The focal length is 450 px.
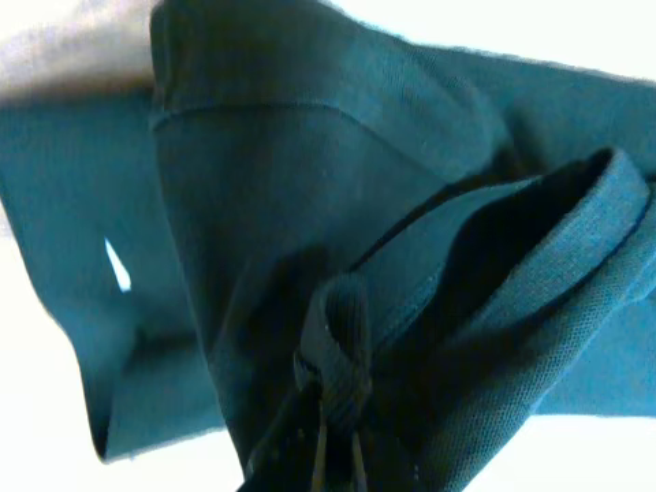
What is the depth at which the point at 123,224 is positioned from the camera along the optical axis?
0.688 feet

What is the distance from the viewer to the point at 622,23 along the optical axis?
169mm

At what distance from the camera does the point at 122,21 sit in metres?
0.166

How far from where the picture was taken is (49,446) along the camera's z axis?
286mm

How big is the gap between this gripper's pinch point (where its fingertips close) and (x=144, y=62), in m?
0.151

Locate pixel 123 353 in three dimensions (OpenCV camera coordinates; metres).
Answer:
(-0.108, 0.057, 0.236)

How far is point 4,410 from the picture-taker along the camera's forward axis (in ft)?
0.881

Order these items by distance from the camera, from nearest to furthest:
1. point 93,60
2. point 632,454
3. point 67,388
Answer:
point 93,60, point 67,388, point 632,454

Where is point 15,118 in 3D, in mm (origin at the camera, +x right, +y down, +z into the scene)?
(-126, -51, 181)

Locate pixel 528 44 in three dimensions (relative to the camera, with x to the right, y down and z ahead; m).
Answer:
(0.079, -0.080, 0.172)

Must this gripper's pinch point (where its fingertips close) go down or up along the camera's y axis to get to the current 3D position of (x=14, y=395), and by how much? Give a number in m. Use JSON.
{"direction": "down", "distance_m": 0.053}

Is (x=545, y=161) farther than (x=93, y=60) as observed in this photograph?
Yes

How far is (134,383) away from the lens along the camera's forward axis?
0.234 metres

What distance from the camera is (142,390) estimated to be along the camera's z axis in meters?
0.233

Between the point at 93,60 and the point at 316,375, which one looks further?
the point at 93,60

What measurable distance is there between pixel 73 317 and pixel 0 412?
103 millimetres

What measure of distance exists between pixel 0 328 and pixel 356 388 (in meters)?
0.234

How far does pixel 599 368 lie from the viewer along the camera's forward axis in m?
0.253

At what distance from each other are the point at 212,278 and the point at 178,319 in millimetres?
85

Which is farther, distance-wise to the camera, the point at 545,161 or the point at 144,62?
the point at 545,161

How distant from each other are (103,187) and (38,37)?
6.2 centimetres

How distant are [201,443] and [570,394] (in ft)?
0.766

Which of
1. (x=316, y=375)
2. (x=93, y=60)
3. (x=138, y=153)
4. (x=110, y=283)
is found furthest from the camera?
(x=110, y=283)

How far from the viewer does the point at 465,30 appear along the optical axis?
6.66 inches

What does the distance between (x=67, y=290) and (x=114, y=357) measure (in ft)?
0.141

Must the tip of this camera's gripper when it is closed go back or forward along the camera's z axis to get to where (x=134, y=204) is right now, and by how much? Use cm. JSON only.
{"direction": "forward", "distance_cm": 11.0}

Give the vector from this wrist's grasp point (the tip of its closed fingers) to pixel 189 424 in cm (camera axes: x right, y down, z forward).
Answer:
(-7.4, 5.8, 13.6)
